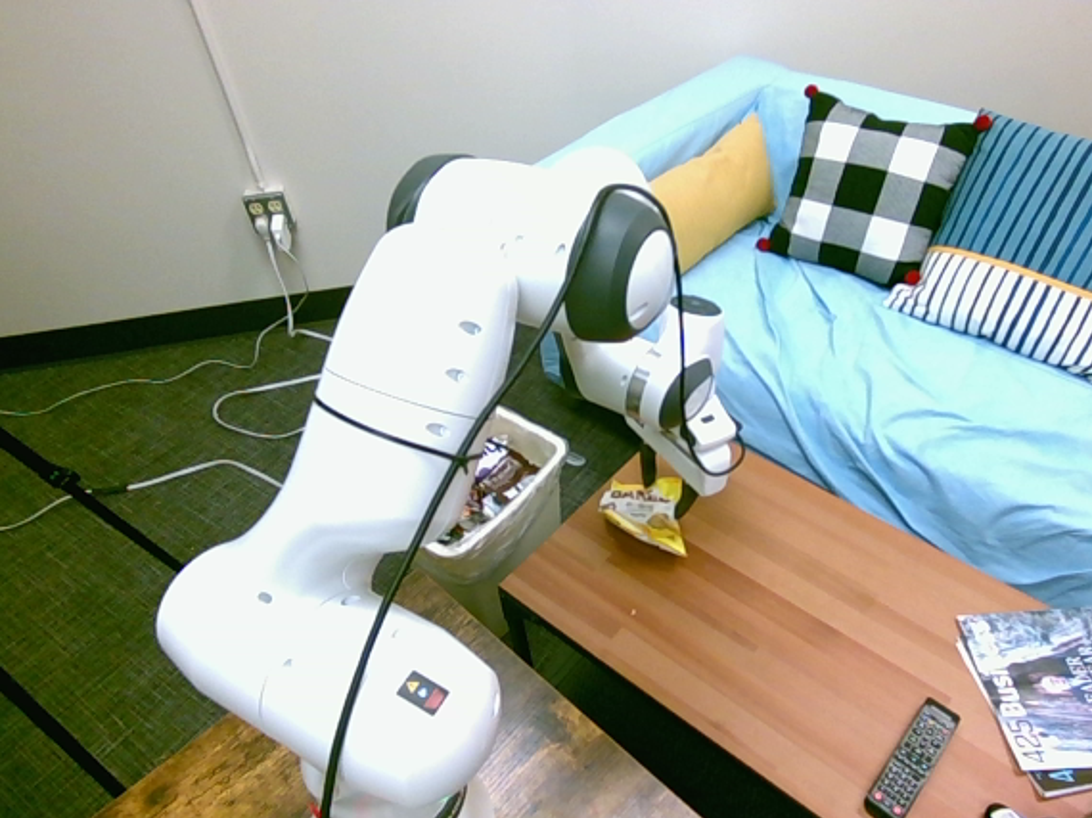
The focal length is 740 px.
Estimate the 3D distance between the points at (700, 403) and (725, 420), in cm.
9.7
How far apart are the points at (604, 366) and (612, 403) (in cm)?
4.6
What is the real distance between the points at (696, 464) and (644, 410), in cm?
16.2
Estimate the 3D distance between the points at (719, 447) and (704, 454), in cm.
2.7
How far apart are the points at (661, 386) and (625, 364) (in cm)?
5.3
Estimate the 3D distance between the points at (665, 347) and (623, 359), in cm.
5.2
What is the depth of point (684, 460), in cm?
103.7
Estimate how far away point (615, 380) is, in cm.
88.9
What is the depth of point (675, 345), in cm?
88.9
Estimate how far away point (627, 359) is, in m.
0.887
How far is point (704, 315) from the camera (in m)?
0.902
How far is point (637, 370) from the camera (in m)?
0.880
